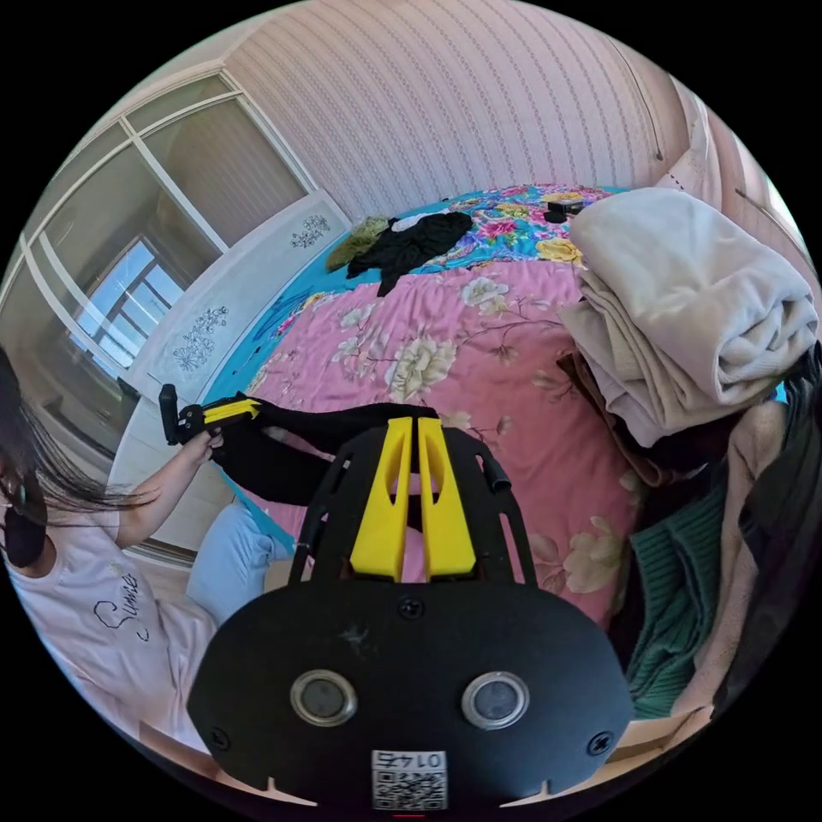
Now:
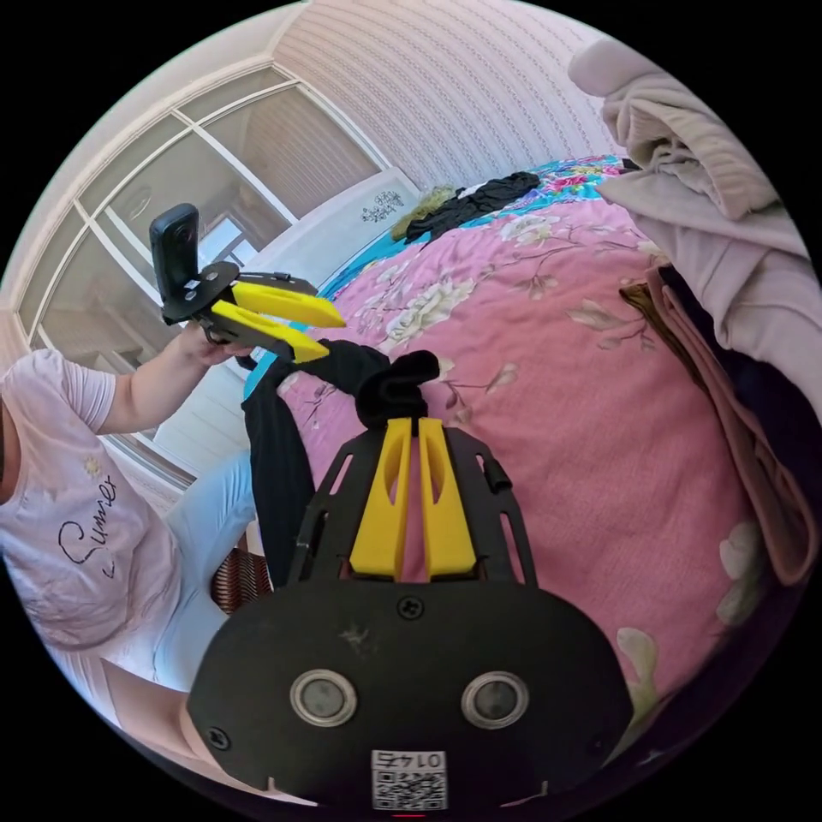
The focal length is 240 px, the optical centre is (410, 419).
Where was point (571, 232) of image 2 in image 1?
[520, 305]
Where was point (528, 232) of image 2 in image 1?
[487, 301]
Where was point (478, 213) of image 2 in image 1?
[423, 257]
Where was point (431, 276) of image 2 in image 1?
[406, 330]
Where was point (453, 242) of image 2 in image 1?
[416, 294]
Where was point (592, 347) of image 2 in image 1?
[545, 402]
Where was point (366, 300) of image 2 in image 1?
[338, 345]
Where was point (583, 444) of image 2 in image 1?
[552, 453]
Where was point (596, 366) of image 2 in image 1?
[550, 413]
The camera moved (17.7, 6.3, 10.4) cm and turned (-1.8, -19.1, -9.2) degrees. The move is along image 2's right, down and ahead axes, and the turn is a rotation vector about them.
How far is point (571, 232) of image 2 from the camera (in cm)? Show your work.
Match in image 1: (520, 305)
Lens distortion: too large to triangulate
Estimated depth: about 23.7 cm
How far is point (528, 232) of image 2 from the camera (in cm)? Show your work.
Match in image 1: (487, 301)
Lens distortion: too large to triangulate
Estimated depth: about 29.8 cm
